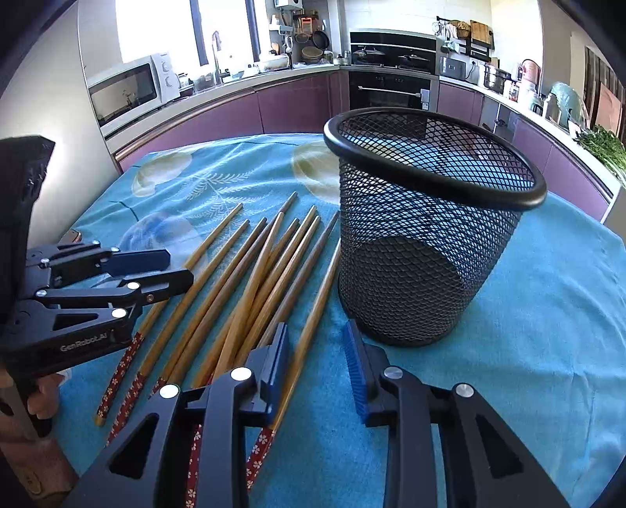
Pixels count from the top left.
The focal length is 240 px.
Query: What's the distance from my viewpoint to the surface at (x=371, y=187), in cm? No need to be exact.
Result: 7 centimetres.
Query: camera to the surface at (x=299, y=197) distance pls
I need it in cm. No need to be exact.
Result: 21 centimetres.
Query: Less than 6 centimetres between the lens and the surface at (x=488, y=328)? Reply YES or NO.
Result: NO.
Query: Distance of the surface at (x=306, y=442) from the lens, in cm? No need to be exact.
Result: 9 centimetres.
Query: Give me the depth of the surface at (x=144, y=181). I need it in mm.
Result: 298 millimetres.
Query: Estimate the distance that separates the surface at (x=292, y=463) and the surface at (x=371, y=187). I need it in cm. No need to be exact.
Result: 12 centimetres.
